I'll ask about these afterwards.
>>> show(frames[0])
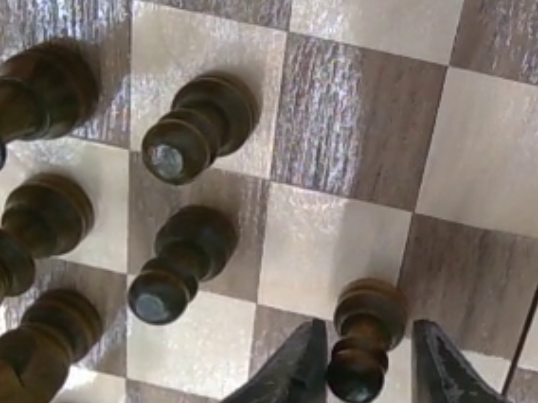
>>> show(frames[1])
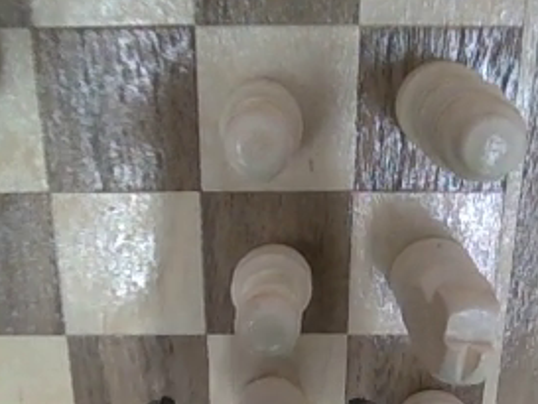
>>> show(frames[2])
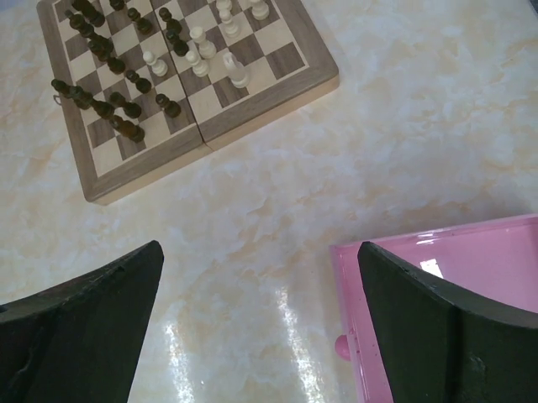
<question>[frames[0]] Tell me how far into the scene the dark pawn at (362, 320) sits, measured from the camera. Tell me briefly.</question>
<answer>Approximately 14.9 cm.</answer>
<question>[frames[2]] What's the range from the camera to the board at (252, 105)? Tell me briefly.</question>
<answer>Close to 31.5 cm.</answer>
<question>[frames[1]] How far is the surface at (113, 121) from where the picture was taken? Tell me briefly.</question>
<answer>15.1 cm, roughly.</answer>
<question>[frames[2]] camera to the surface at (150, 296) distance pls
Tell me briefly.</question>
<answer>Estimated at 13.2 cm.</answer>
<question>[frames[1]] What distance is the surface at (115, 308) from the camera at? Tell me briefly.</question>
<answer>Estimated at 16.0 cm.</answer>
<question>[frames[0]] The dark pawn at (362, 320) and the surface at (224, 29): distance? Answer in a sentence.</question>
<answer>I get 6.2 cm.</answer>
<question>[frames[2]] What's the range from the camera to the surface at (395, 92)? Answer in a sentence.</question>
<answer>I'd estimate 30.9 cm.</answer>
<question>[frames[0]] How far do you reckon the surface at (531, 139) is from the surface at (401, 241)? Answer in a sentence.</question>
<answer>The distance is about 3.4 cm.</answer>
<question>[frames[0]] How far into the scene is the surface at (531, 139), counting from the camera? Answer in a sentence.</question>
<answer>The depth is 13.4 cm.</answer>
